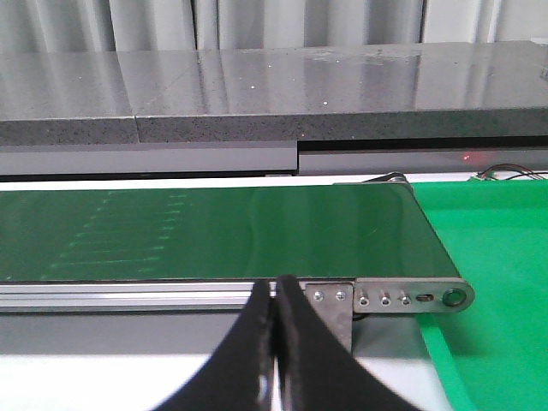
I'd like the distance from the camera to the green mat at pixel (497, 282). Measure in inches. 15.1 in.
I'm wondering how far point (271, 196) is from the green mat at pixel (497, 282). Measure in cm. 22.0 cm.
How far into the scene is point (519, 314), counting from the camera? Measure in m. 0.349 m.
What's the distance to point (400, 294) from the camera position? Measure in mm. 292 mm.
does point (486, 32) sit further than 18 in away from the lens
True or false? True.
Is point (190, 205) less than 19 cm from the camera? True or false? False.
